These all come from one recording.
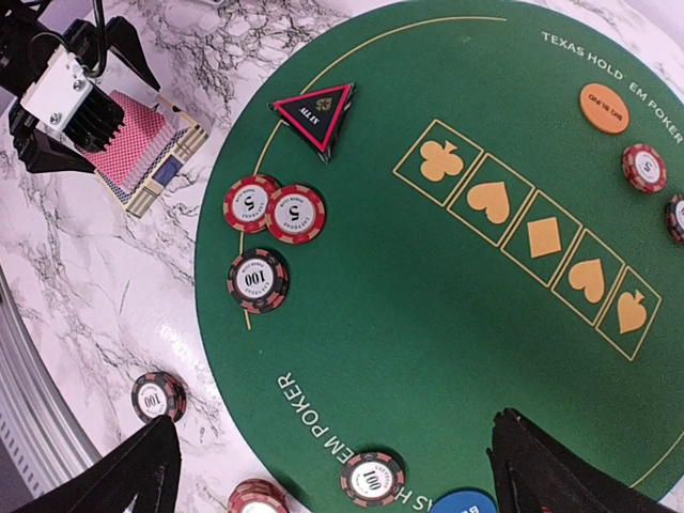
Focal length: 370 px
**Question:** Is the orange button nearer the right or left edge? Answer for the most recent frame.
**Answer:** Right.

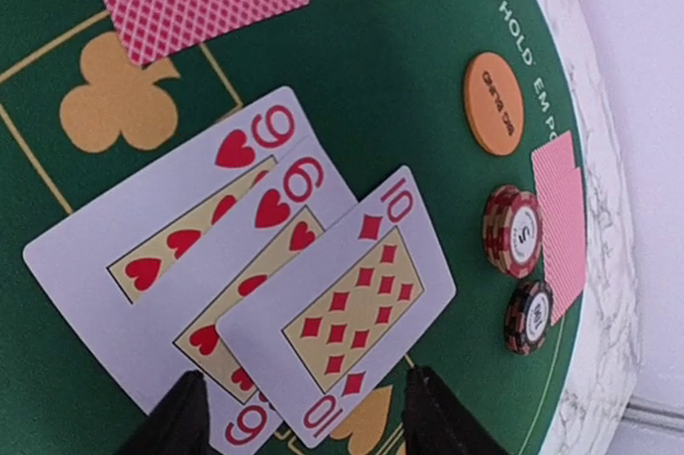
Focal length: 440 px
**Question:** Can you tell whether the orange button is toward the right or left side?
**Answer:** Right.

